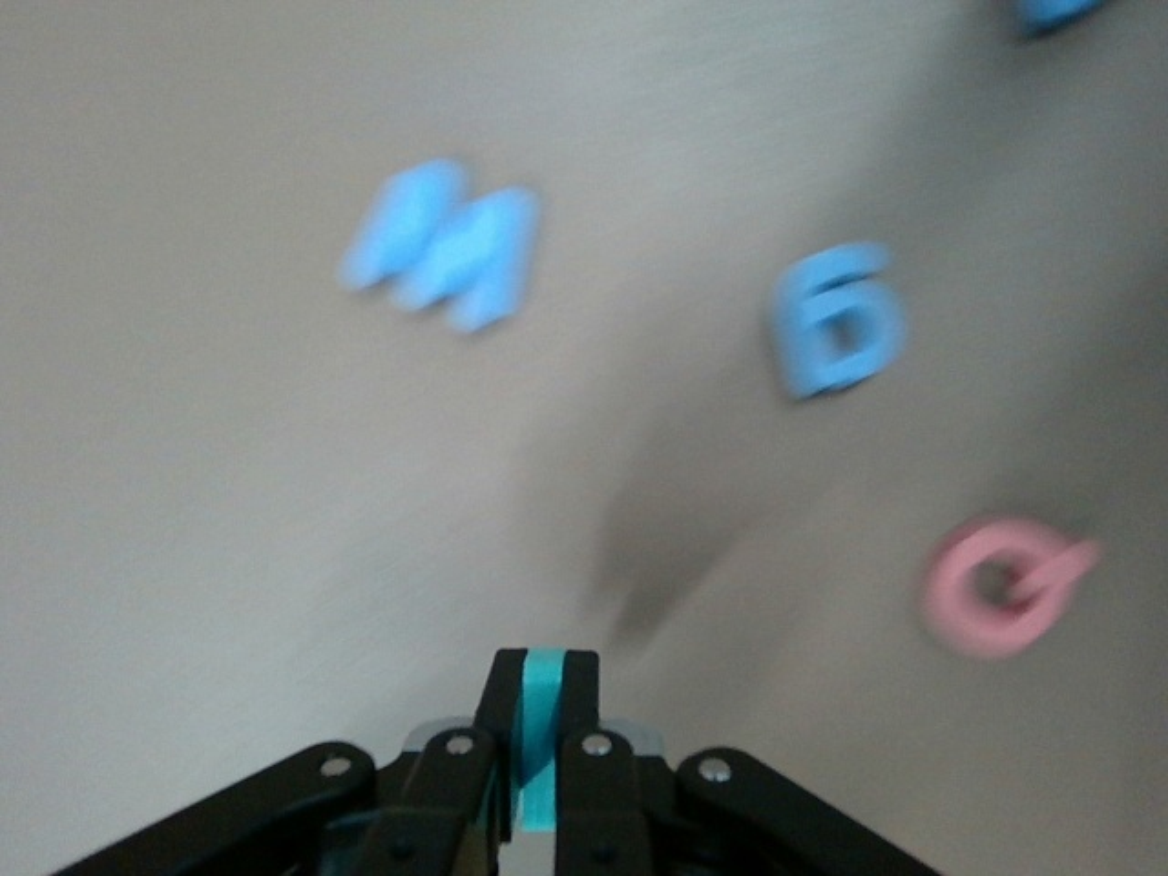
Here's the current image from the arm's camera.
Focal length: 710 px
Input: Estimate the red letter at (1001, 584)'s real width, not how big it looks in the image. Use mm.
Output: 33 mm
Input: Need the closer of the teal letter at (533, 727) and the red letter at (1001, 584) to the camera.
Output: The teal letter
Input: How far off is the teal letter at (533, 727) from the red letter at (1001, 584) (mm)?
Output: 124 mm
